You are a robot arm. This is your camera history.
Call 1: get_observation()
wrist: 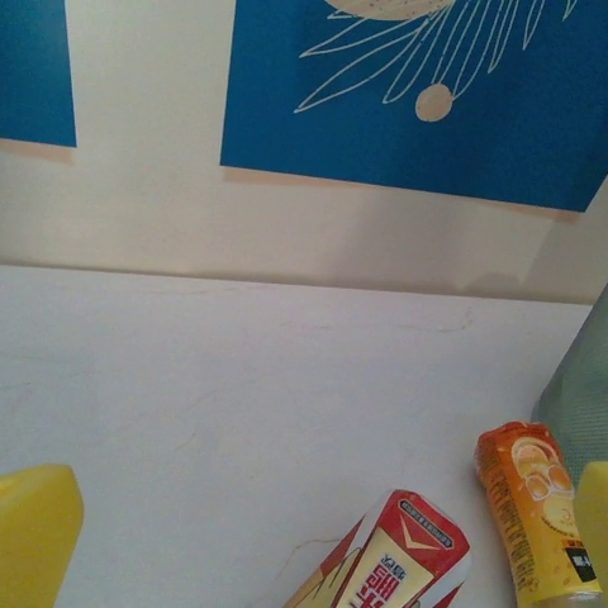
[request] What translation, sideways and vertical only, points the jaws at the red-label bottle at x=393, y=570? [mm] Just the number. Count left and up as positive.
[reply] [-37, -171]
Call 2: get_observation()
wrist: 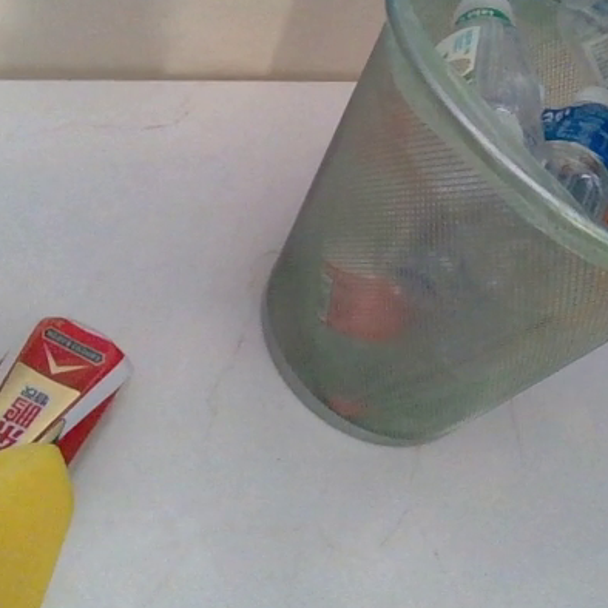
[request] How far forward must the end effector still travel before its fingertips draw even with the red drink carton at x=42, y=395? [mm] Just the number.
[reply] 189
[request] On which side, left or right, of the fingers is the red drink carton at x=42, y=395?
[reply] left
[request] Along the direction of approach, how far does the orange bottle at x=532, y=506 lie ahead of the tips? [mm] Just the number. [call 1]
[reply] 168
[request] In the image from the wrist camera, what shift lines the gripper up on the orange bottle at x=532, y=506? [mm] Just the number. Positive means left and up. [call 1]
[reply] [-138, -191]
